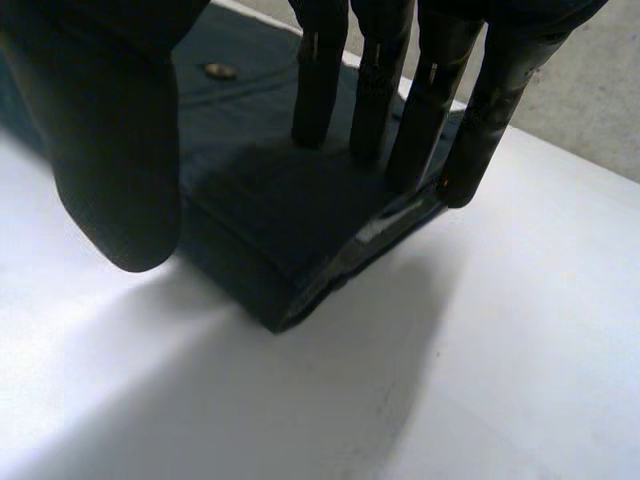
**Question:** Please estimate how far the spot at pixel (630, 183) lies from the spot at pixel (585, 66). Answer in centimetres.
**Answer:** 16.2 cm

**Question:** What depth would a depth sensor at the camera report for the spot at pixel (582, 219)? Answer in centimetres.
**Answer:** 40.1 cm

**Question:** Estimate depth: the spot at pixel (585, 66). Answer in centimetres.
**Answer:** 50.2 cm

**Question:** Measure how much further back the spot at pixel (360, 44) is relative to the spot at pixel (538, 137). Answer in centimetres.
**Answer:** 8.6 cm

**Question:** need distance the spot at pixel (582, 219) to the spot at pixel (586, 86)
Answer in centimetres.
**Answer:** 22.3 cm

**Question:** Distance of the spot at pixel (519, 161) from the lens? Answer in centimetres.
**Answer:** 46.7 cm

**Question:** From the camera, how far is the spot at pixel (630, 183)? Answer in centimetres.
**Answer:** 50.6 cm

**Question:** depth of the spot at pixel (586, 86)
Answer in centimetres.
**Answer:** 50.9 cm

